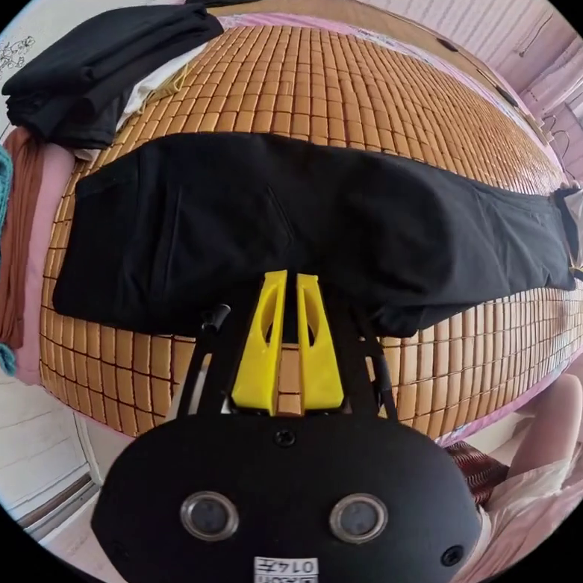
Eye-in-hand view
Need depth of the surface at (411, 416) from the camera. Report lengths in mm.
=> 214 millimetres.
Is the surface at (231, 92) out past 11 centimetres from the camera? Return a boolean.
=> True
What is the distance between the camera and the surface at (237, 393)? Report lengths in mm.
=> 65 millimetres.
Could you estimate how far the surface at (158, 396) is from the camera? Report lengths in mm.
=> 194 millimetres.
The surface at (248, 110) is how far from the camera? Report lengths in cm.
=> 24.2 centimetres.
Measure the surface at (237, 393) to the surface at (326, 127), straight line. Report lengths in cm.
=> 33.9 centimetres.
